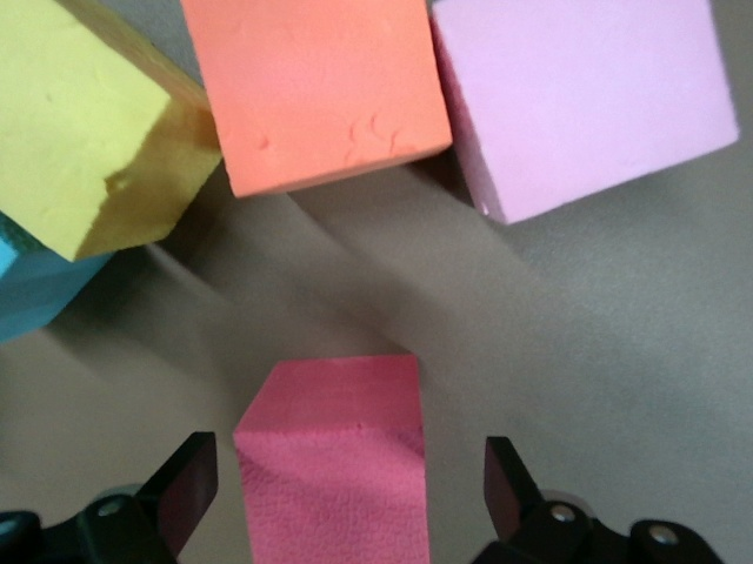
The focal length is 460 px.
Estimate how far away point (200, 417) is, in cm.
20.8
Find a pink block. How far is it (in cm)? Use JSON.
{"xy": [581, 100], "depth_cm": 11.5}
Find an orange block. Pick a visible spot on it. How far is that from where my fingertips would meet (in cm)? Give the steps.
Where the fingertips would meet: pixel (351, 459), depth ≈ 16.4 cm
Orange block: pixel (318, 88), depth ≈ 11.8 cm
Forward = object depth - fingertip depth = 11.8 - 16.4 = -4.6 cm
Right of the fingertips ≈ -0.6 cm
Down from the fingertips ≈ -11.4 cm
Straight-line distance = √(forward² + right² + down²) = √((-4.6)² + (-0.6)² + (-11.4)²) = 12.3 cm
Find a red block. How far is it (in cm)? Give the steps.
Position in the image: (335, 458)
Edge pixels: (240, 467), (423, 458)
Apparent size = √((423 - 240)² + (467 - 458)²) = 183 px
True size ≈ 5.8 cm
Distance = focal length · true size / apparent size = 460 · 5.8 / 183 = 14.6 cm
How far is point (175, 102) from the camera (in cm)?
12.5
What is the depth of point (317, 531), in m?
0.148
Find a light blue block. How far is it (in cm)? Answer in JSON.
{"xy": [30, 294], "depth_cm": 16.1}
